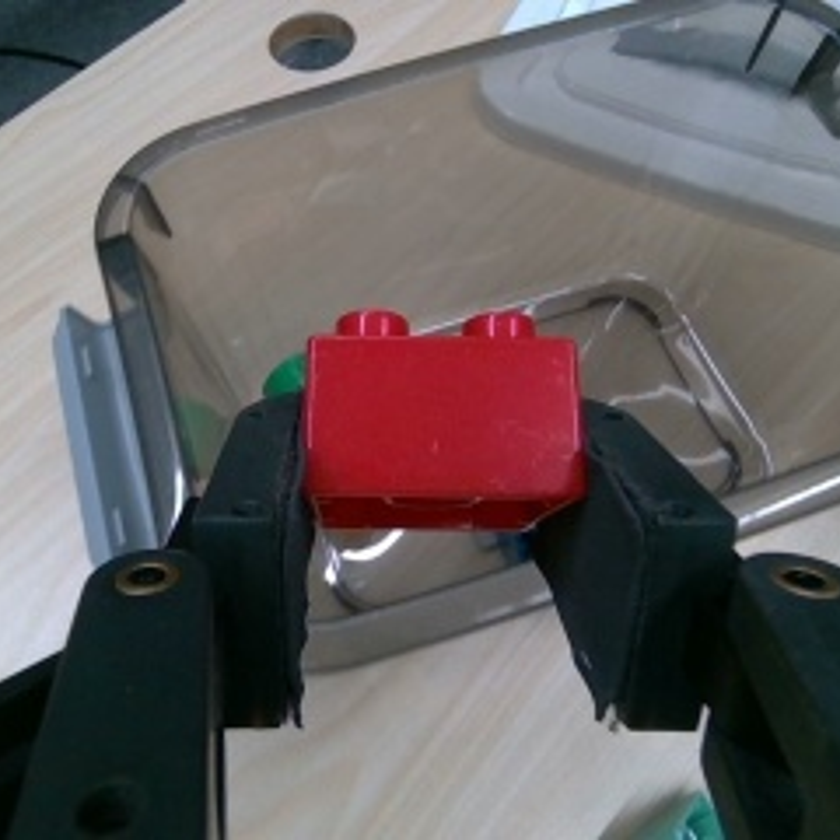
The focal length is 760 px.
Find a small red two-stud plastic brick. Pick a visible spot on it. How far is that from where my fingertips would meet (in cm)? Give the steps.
Where the fingertips would meet: pixel (428, 470), depth ≈ 11.4 cm
Small red two-stud plastic brick: pixel (439, 411), depth ≈ 9.1 cm
Ahead = object depth − fingertip depth = 9.1 − 11.4 = -2.3 cm
Right of the fingertips ≈ -0.1 cm
Down from the fingertips ≈ -0.9 cm
Total distance = √(ahead² + right² + down²) = √((-2.3)² + (-0.1)² + (-0.9)²) = 2.5 cm
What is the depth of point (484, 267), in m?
0.355
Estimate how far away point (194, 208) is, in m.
0.238
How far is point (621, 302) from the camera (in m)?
0.343
